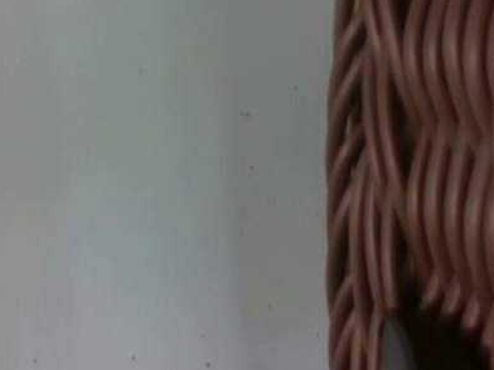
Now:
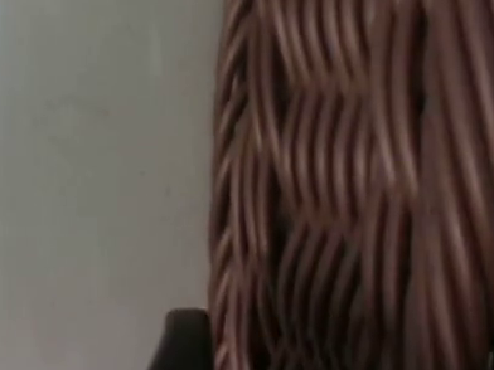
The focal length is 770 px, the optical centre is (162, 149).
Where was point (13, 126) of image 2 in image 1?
out of view
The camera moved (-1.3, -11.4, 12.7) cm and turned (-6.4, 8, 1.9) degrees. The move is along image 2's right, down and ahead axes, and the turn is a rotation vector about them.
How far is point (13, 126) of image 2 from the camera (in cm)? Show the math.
Match in image 1: out of view, so can't triangulate
Depth by eye ≈ 12.9 cm
